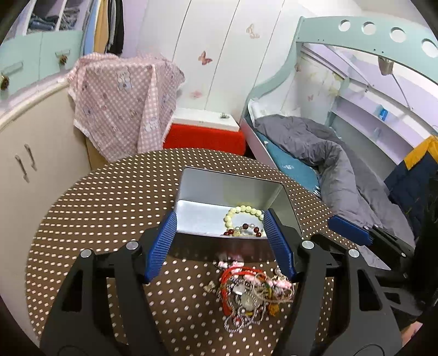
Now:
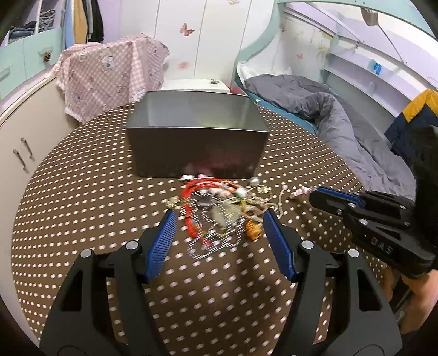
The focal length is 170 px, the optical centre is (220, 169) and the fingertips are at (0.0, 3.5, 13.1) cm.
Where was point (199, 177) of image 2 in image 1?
[234, 263]
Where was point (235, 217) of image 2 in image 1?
[261, 301]
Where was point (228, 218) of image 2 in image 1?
[255, 301]
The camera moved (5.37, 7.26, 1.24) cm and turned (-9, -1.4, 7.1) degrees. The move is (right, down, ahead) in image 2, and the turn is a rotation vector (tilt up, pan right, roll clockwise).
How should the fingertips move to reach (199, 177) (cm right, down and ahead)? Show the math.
In image 1: (234, 263)
Lens distortion: too large to triangulate
Estimated depth ≈ 18.1 cm
Right of the camera = (x - centre x) * depth / focal length = (199 - 220) * 18.1 / 170 = -2.2 cm
Down from the camera = (y - centre y) * depth / focal length = (177 - 169) * 18.1 / 170 = 0.9 cm
From the fingertips = (right, down, depth) - fingertips = (-2.2, 0.9, 18.1) - (0.0, 3.5, 13.1) = (-2.2, -2.6, 5.0) cm
Between the fingers? no
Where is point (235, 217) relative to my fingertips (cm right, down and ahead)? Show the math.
In image 1: (261, 301)
Lens distortion: too large to triangulate
Estimated depth ≈ 15.3 cm
Right of the camera ≈ 1.5 cm
Down from the camera ≈ 4.4 cm
From the fingertips = (right, down, depth) - fingertips = (1.5, 4.4, 15.3) - (0.0, 3.5, 13.1) = (1.5, 0.9, 2.2) cm
Between the fingers? no
